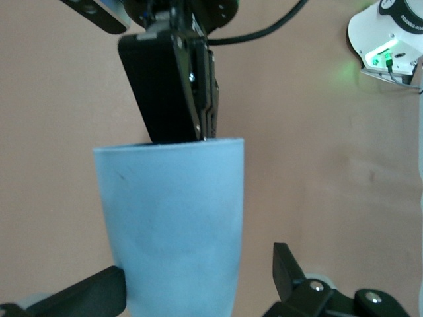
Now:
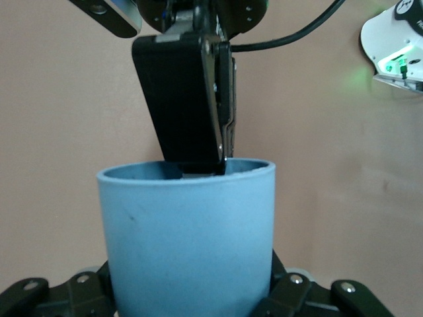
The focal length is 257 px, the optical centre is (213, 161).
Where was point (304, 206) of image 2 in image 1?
[293, 197]
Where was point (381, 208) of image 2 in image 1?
[368, 198]
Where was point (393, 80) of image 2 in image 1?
[380, 74]
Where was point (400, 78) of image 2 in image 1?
[386, 72]
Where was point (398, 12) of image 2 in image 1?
[382, 7]
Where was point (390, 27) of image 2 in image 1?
[375, 21]
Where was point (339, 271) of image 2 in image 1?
[328, 259]
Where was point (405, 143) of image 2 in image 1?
[391, 135]
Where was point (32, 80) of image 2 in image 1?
[24, 78]
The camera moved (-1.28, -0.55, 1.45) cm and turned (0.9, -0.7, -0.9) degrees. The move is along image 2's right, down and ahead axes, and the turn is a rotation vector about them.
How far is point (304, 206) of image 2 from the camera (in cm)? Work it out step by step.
Match in image 1: (293, 197)
Lens distortion: small
Without the rotation = (293, 197) rotated by (-0.9, 0.7, 0.9) degrees = (296, 203)
Disparity in x = 296 - 304 = -8 px, too small to triangulate
Depth by eye ≈ 54.5 cm
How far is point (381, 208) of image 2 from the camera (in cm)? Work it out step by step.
Match in image 1: (368, 198)
Lens distortion: small
Without the rotation = (368, 198) rotated by (-0.9, 0.7, 0.9) degrees = (372, 205)
Disparity in x = 372 - 381 = -9 px, too small to triangulate
Depth by eye ≈ 59.7 cm
